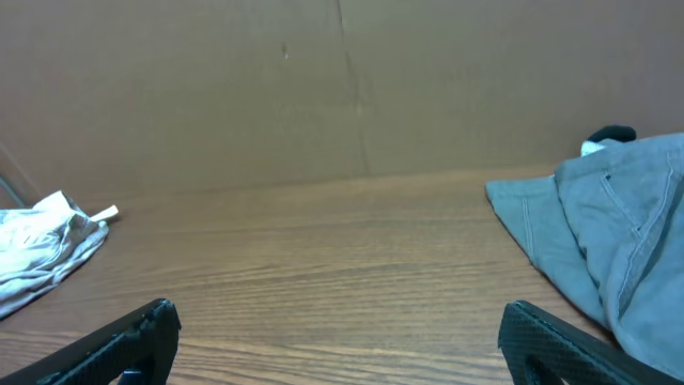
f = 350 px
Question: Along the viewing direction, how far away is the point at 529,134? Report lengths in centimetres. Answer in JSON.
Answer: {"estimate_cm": 55.8}

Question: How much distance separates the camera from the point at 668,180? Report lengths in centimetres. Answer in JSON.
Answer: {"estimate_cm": 33.7}

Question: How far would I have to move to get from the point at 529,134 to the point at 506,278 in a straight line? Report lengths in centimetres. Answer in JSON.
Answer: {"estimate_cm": 30.5}

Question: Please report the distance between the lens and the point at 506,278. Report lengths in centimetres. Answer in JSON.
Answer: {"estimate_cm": 35.5}

